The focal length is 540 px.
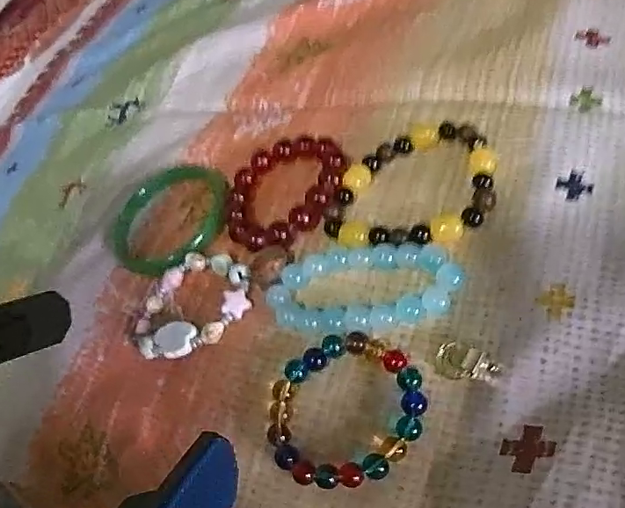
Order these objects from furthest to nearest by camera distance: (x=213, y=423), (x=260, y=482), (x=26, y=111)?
(x=26, y=111), (x=213, y=423), (x=260, y=482)

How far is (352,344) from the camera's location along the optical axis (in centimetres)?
20.9

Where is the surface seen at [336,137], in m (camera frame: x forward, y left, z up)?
(0.287, -0.011, 0.062)

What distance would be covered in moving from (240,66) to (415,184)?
0.190 meters

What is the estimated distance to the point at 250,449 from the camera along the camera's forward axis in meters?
0.204

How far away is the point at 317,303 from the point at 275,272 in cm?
2.9

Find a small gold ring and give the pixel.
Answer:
(463, 360)

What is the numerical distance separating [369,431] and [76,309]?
0.188 m

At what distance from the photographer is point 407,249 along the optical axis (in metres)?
0.225

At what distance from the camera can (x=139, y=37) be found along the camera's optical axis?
0.485m

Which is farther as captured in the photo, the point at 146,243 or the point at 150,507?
the point at 146,243

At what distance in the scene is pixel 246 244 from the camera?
0.865ft

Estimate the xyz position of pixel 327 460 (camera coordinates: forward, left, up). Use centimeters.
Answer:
(19.0, -0.3, -7.5)

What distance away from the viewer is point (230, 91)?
35.6 centimetres

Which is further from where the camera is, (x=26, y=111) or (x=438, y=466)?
(x=26, y=111)

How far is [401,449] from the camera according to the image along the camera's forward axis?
180 mm

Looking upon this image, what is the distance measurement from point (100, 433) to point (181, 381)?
0.172 feet

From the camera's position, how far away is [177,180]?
0.320 metres
